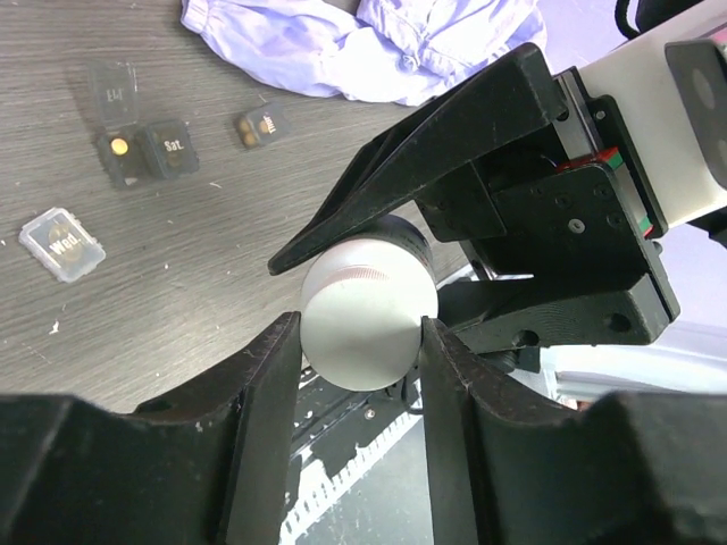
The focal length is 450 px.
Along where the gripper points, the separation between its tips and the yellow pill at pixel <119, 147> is 17.5 cm.
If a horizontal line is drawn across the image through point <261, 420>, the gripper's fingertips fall above it.
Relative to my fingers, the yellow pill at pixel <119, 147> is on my left.
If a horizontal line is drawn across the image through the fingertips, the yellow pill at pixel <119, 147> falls above it.
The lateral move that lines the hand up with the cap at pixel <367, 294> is 0.3 cm right.
